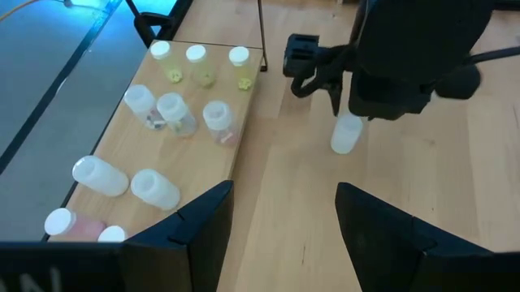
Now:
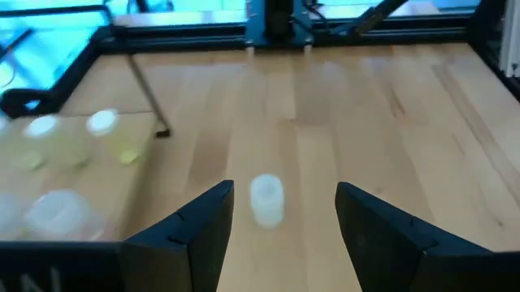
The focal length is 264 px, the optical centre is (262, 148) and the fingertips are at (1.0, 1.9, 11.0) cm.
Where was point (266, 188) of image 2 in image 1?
[350, 124]
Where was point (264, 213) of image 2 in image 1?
[342, 142]
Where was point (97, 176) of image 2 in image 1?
[221, 95]
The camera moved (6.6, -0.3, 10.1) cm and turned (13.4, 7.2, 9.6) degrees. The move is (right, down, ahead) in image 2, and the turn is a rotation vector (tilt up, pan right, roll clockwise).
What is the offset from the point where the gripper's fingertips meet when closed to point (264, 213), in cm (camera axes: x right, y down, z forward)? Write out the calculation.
In image 1: (342, 142)
Lens distortion: small
With the camera's turn undone = (342, 142) rotated by (-13.4, -7.2, -9.6) degrees = (311, 193)
Parallax in x = 311 - 264 = 47 px
Pixels from centre = 311 - 262 = 49 px
Depth = (focal length × move right - pixels from centre × move ahead) / parallax = (264 × 6.6 - 49 × 10.1) / 47 = (1742.4 - 494.9) / 47 = 1247.5 / 47 = 26.5 cm
Right of the camera = (x - centre x) × depth / focal length = (264 - 262) × 26.5 / 264 = 0.2 cm
Down from the camera = (y - centre y) × depth / focal length = (213 - 148) × 26.5 / 264 = 6.5 cm
From the fingertips = (right, down, depth) - fingertips = (0.2, 6.5, 26.5) - (1.0, 1.9, 11.0) = (-0.8, 4.6, 15.5) cm
Is that point where the fingertips would close? no
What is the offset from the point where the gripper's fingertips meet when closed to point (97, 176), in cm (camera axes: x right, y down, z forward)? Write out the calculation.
In image 1: (221, 95)
Lens distortion: small
With the camera's turn undone = (221, 95) rotated by (-13.4, -7.2, -9.6) degrees = (184, 167)
Parallax in x = 184 - 97 = 87 px
Pixels from centre = 184 - 262 = -78 px
Depth = (focal length × move right - pixels from centre × move ahead) / parallax = (264 × 6.6 - (-78) × 10.1) / 87 = (1742.4 - (-787.8)) / 87 = 2530.2 / 87 = 29.1 cm
Right of the camera ≈ -18.4 cm
Down from the camera ≈ 3.1 cm
From the fingertips = (right, down, depth) - fingertips = (-18.4, 3.1, 29.1) - (1.0, 1.9, 11.0) = (-19.4, 1.2, 18.1) cm
Is that point where the fingertips would close? no
